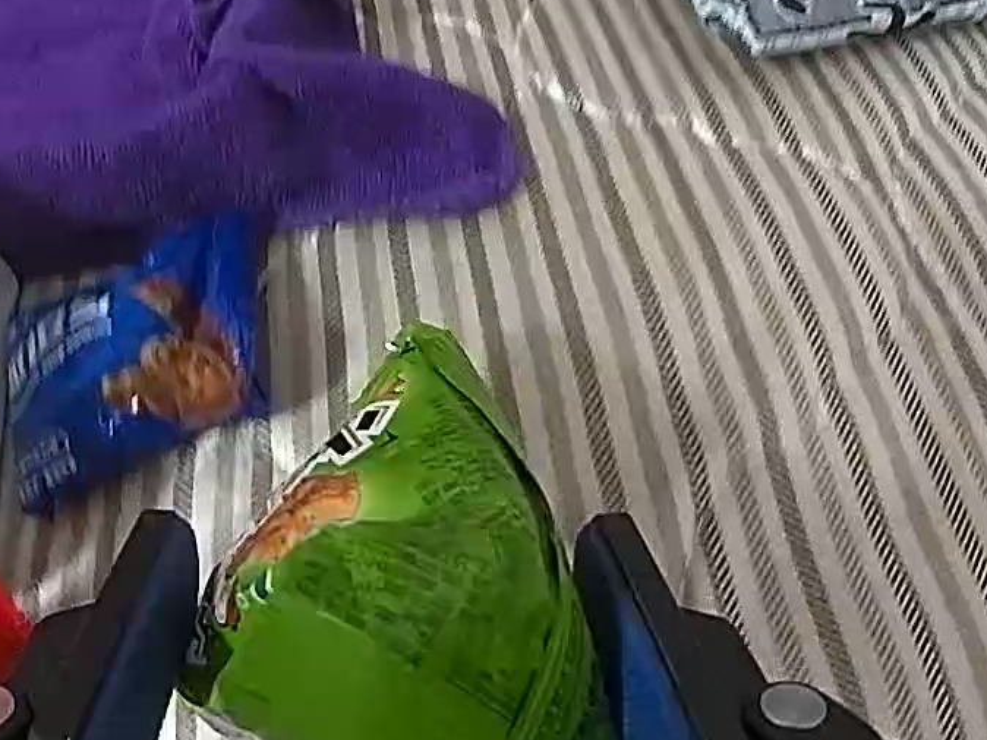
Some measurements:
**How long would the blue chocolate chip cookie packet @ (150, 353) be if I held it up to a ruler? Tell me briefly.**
Roughly 2.2 inches at its longest.

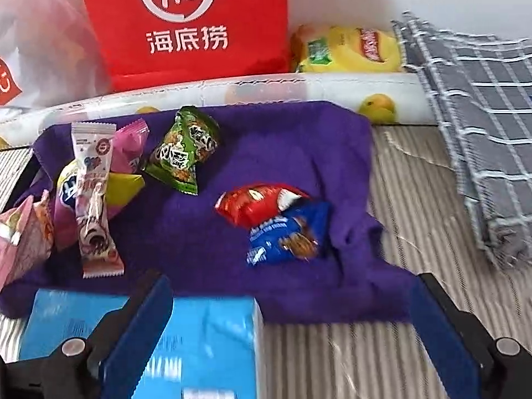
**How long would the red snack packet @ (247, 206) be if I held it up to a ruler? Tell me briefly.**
Roughly 2.1 inches at its longest.

